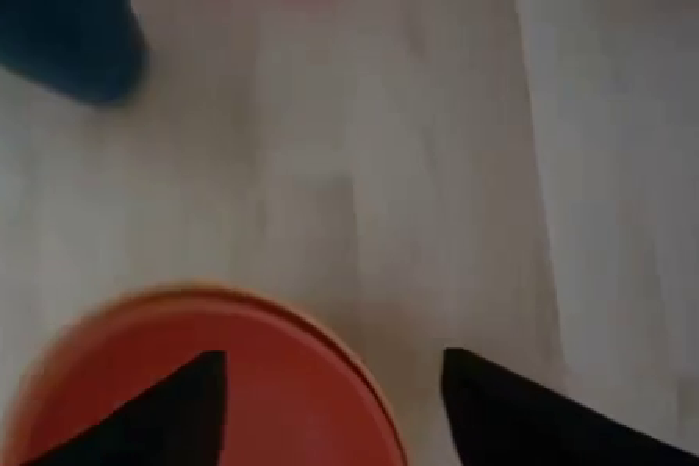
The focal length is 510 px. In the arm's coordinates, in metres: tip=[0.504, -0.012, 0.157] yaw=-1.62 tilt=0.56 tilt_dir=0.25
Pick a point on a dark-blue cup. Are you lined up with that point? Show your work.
Dark-blue cup: pixel (68, 41)
Going straight down, the gripper lands at: (362, 378)
Gap right in the image ≈ -0.112 m
Gap up in the image ≈ 0.136 m
Image right, in the arm's axes = (cos(yaw), sin(yaw)) = (cos(-1.62), sin(-1.62)) = (-0.049, -0.999)
Image up, in the arm's axes = (-sin(yaw), cos(yaw)) = (0.999, -0.049)
Move = gap right × image right + gap up × image up = -0.112 × (-0.049, -0.999) + 0.136 × (0.999, -0.049) = (0.141, 0.105) m
Target = tip + move = (0.504, -0.012) + (0.141, 0.105) = (0.645, 0.093) m
Length of the move = √(0.141² + 0.105²) = 0.176 m
Lined up (within 0.02 m)? 0.176 ≥ 0.02, so no
